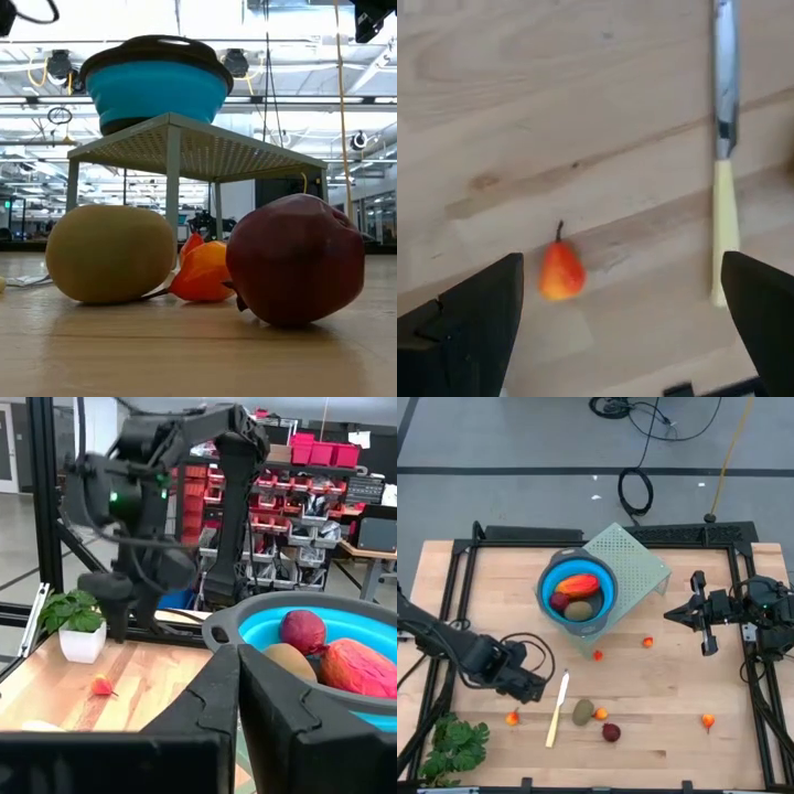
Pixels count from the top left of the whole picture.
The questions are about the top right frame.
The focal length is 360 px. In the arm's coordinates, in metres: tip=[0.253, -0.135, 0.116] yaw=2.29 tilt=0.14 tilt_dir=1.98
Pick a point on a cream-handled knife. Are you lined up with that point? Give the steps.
Cream-handled knife: at (725, 166)
Spot straight below the gripper: (578, 158)
Gap right in the picture ≈ 0.094 m
Gap up in the picture ≈ -0.008 m
Picture right, in the arm's axes = (cos(yaw), sin(yaw)) = (cos(2.29), sin(2.29)) = (-0.659, 0.752)
Picture up, in the arm's axes = (-sin(yaw), cos(yaw)) = (-0.752, -0.659)
Move = gap right × picture right + gap up × picture up = 0.094 × (-0.659, 0.752) + (-0.008) × (-0.752, -0.659) = (-0.056, 0.076) m
New position = tip + move = (0.253, -0.135) + (-0.056, 0.076) = (0.197, -0.059) m
Length of the move = √((-0.056)² + 0.076²) = 0.094 m
Lined up (within 0.02 m)? 0.094 ≥ 0.02, so no
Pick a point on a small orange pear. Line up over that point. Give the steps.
Small orange pear: at (561, 274)
Spot straight below the gripper: (578, 158)
Gap right in the picture ≈ -0.015 m
Gap up in the picture ≈ -0.070 m
Picture right, in the arm's axes = (cos(yaw), sin(yaw)) = (cos(2.29), sin(2.29)) = (-0.659, 0.752)
Picture up, in the arm's axes = (-sin(yaw), cos(yaw)) = (-0.752, -0.659)
Move = gap right × picture right + gap up × picture up = -0.015 × (-0.659, 0.752) + (-0.070) × (-0.752, -0.659) = (0.063, 0.035) m
New position = tip + move = (0.253, -0.135) + (0.063, 0.035) = (0.316, -0.100) m
Length of the move = √(0.063² + 0.035²) = 0.072 m
Lined up to begin with (within 0.02 m)? 0.072 ≥ 0.02, so no
